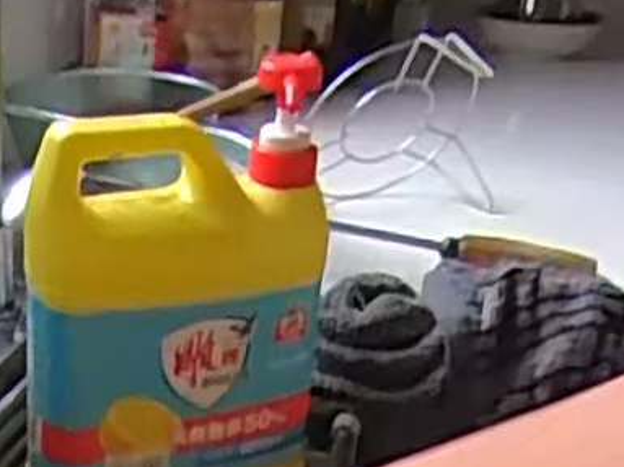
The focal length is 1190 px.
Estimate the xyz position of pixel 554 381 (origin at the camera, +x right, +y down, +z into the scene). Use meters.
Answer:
(0.128, 0.079, 0.646)

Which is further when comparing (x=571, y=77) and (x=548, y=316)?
(x=571, y=77)

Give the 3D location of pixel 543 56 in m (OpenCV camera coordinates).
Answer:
(0.284, -0.218, 1.546)

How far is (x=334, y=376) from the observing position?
2.076 ft

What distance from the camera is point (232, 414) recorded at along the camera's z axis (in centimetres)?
58.2

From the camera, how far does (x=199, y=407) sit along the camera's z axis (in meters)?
0.571

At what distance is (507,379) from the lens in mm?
645

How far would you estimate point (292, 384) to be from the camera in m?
0.596

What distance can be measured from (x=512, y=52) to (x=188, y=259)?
40.44 inches

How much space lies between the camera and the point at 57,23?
1058mm

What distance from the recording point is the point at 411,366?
0.634 metres

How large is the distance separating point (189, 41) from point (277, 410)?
638 millimetres

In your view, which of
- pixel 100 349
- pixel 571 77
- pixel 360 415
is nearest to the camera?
pixel 100 349

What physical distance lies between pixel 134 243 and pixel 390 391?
0.173m

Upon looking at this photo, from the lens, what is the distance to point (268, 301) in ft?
1.875

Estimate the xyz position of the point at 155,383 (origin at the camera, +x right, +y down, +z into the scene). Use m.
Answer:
(-0.073, 0.070, 0.553)

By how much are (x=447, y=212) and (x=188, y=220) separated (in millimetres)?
499

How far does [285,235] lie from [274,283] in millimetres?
25

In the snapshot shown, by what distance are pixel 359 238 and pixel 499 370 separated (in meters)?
0.172

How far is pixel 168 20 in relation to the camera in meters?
1.117

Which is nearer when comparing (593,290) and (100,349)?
(100,349)

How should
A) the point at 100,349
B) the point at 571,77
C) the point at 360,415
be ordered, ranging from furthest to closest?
the point at 571,77 > the point at 360,415 > the point at 100,349

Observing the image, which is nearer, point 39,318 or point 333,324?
point 39,318
